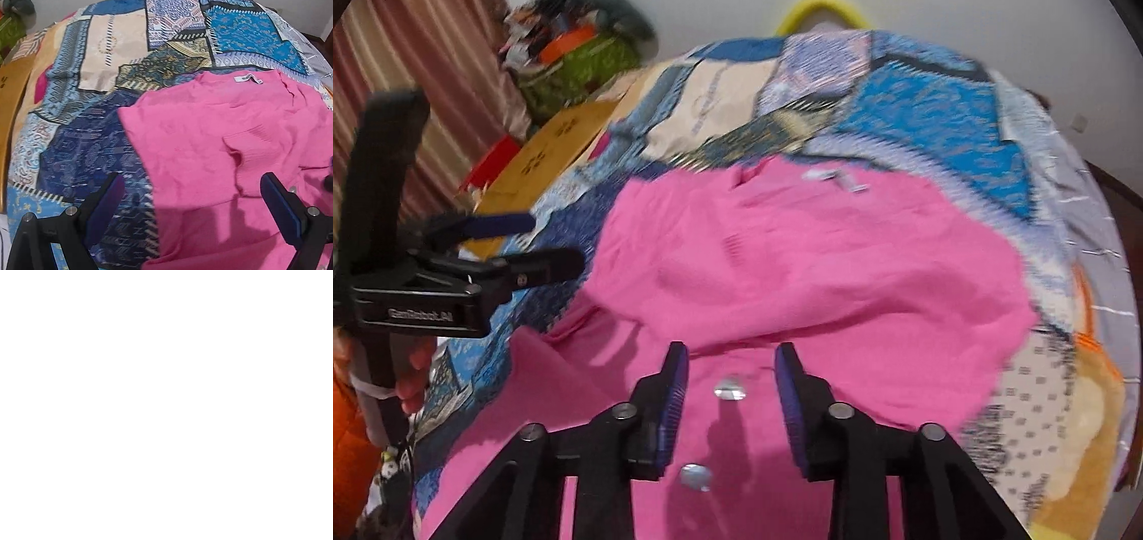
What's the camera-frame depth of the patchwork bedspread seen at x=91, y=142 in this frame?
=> 0.244 meters
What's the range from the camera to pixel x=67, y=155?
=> 0.239 meters
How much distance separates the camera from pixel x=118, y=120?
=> 0.241 meters
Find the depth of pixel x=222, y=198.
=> 0.169 meters
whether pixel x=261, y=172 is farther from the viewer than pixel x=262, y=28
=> no
